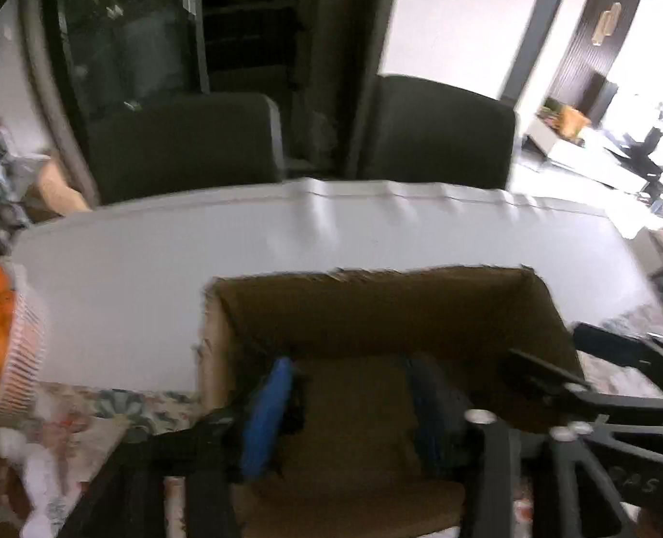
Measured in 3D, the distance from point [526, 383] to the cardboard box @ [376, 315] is 119 millimetres.
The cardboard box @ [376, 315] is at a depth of 209 millimetres.
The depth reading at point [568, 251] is 425 millimetres.
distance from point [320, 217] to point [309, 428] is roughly 269 millimetres
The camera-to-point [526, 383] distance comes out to 104 millimetres.
